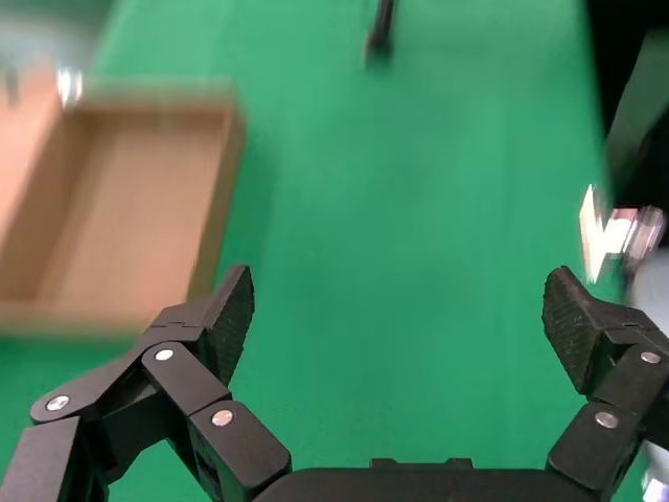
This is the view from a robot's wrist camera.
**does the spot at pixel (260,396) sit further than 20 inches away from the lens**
no

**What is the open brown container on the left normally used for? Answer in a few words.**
Holding or storing things

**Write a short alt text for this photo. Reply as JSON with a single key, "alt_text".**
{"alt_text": "An open black gripper above a green surface, with an open brown box on the left"}

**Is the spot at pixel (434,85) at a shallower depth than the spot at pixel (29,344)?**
no

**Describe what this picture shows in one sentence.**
A black two-fingered gripper is held open over a green surface, with an open brown box on the left and some blurry objects along the right edge.

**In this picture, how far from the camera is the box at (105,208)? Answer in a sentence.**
In this image, the depth of the box at (105,208) is roughly 18.9 inches.

